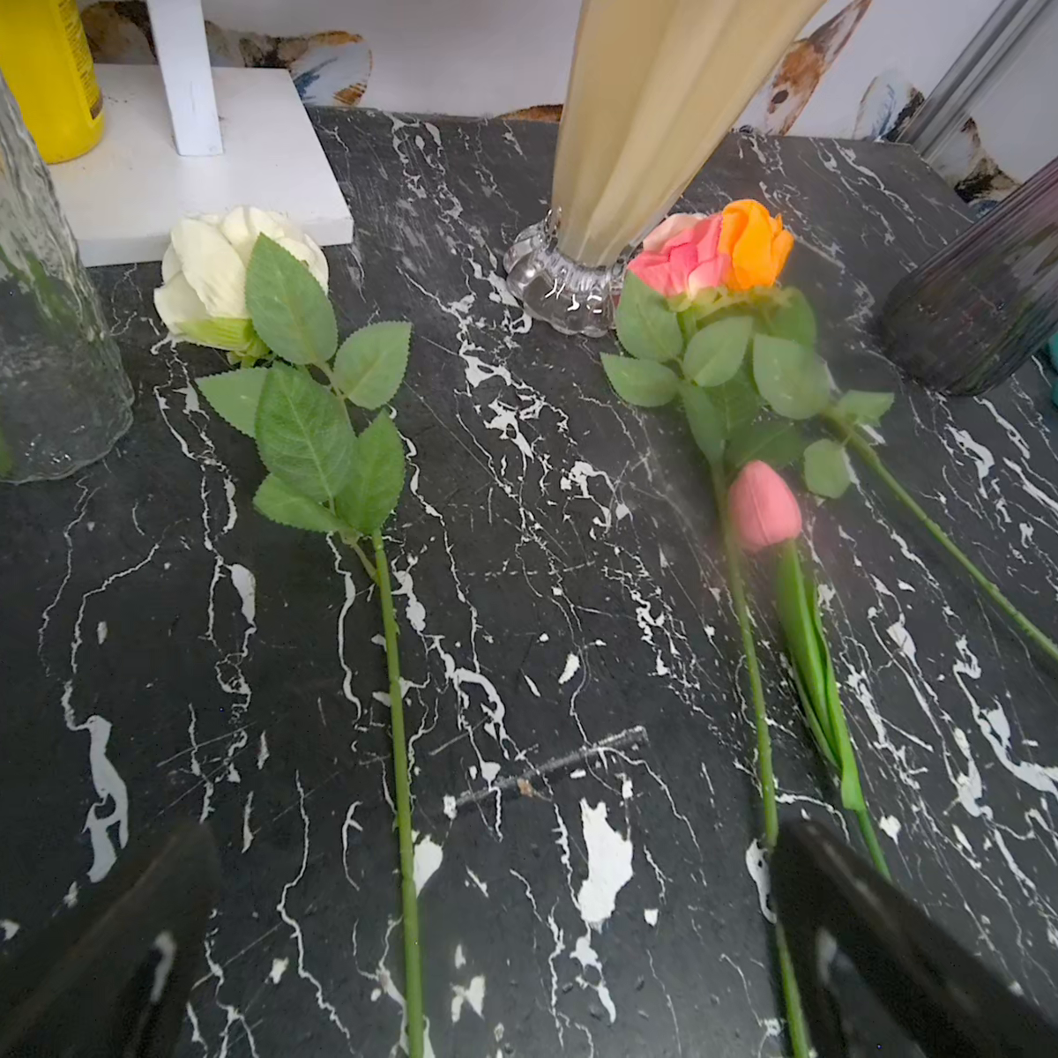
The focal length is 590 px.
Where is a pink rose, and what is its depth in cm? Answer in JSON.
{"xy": [684, 262], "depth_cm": 38.1}
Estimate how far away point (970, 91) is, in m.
0.647
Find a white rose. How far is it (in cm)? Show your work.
Position in the image: (202, 295)
Edge pixels: (226, 350), (260, 208)
Size in pixels = sqrt((260 - 226)^2 + (350 - 208)^2) = 146 px
Actual size: about 6.9 cm
Depth = focal length * actual size / size in pixels = 590 * 6.9 / 146 = 27.9 cm
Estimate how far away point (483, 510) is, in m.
0.306
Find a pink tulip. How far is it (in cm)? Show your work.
Position in the image: (760, 497)
Edge pixels: (751, 463), (775, 543)
Size in pixels = sqrt((775 - 751)^2 + (543 - 463)^2) = 84 px
Actual size: about 4.2 cm
Depth = focal length * actual size / size in pixels = 590 * 4.2 / 84 = 29.5 cm
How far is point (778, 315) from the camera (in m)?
0.400
